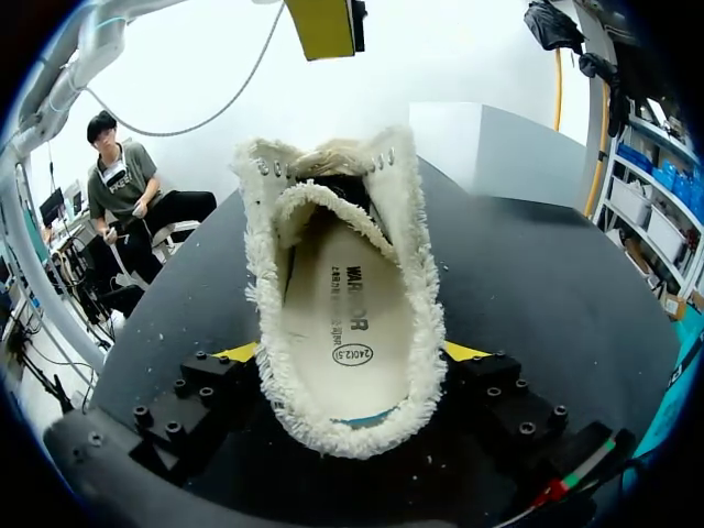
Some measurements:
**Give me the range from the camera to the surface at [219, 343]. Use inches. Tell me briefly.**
The depth is 4.7 inches.

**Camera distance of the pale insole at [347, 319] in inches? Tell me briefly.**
Approximately 4.3 inches.

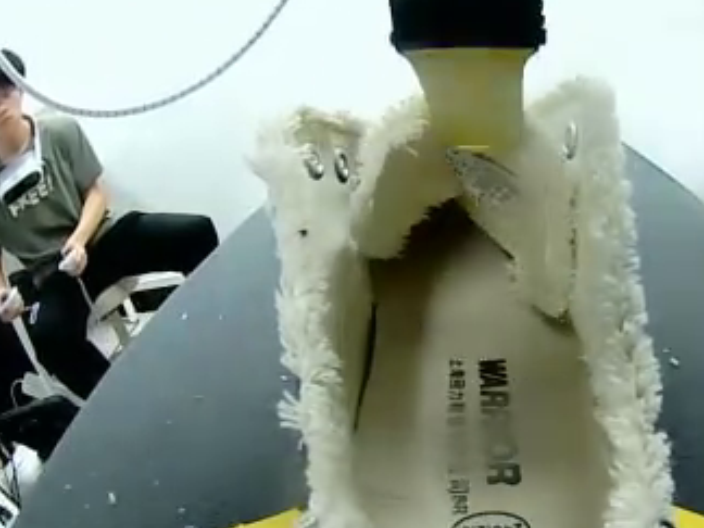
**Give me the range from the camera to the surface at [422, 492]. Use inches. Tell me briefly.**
The depth is 3.8 inches.

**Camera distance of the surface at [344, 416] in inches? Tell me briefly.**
Approximately 3.4 inches.

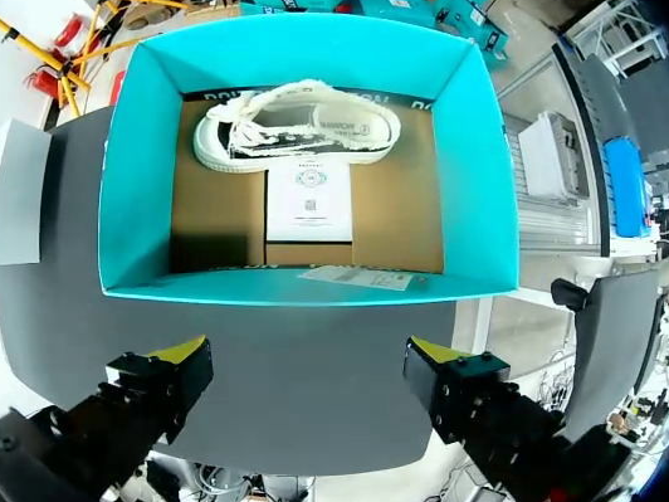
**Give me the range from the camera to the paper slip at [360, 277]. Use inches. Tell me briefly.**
The depth is 10.5 inches.

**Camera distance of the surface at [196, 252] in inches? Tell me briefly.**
Approximately 12.9 inches.

